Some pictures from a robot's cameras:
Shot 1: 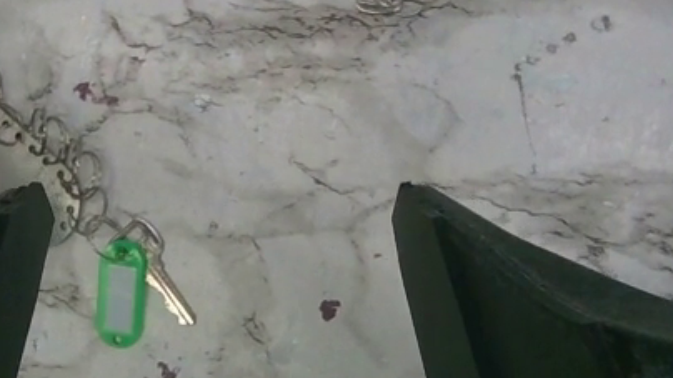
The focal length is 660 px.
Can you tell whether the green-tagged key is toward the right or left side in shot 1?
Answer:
left
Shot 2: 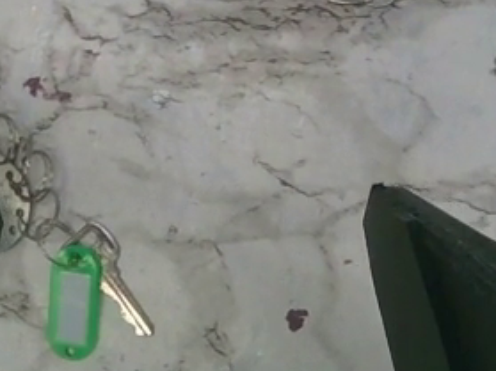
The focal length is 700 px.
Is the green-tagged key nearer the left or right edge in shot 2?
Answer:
left
